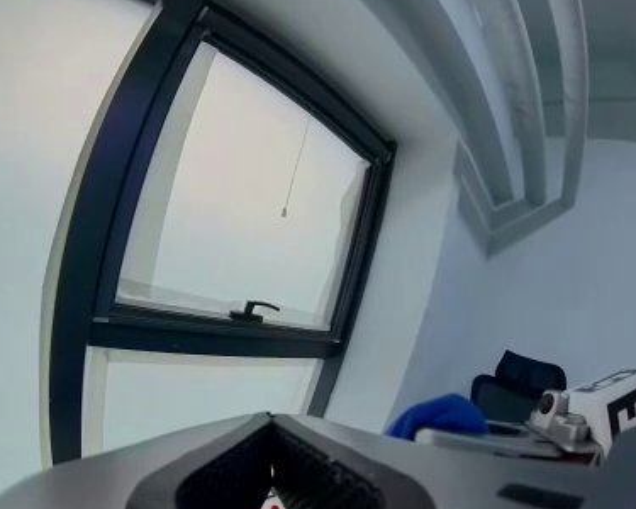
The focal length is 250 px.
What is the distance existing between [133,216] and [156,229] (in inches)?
3.53

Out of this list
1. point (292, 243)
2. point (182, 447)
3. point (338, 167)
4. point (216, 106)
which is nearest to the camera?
point (182, 447)

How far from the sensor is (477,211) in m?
1.422

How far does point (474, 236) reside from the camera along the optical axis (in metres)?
1.402

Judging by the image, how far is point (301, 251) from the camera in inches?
35.25

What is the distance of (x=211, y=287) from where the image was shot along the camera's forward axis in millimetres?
674

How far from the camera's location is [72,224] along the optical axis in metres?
0.343

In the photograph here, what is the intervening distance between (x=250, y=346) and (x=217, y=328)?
0.138 metres

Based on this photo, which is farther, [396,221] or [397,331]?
[396,221]

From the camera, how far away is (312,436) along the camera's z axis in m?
0.076

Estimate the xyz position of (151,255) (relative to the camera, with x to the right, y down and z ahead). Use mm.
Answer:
(-408, -6, 552)

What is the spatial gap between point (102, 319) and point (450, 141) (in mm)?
1221

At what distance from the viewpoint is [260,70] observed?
2.111 feet

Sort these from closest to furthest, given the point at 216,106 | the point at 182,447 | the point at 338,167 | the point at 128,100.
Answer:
the point at 182,447
the point at 128,100
the point at 216,106
the point at 338,167

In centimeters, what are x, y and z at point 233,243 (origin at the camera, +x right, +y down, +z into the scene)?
(-24.2, -3.5, 71.1)

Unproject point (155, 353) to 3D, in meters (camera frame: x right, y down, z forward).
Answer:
(-0.423, 0.257, 0.552)

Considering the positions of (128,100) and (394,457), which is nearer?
(394,457)

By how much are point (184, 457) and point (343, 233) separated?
998 millimetres

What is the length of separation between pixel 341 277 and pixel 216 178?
597mm

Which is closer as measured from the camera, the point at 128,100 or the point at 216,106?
the point at 128,100

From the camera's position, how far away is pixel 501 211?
1.588 meters

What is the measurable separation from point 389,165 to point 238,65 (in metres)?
0.690

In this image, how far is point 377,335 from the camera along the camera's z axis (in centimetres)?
92.2
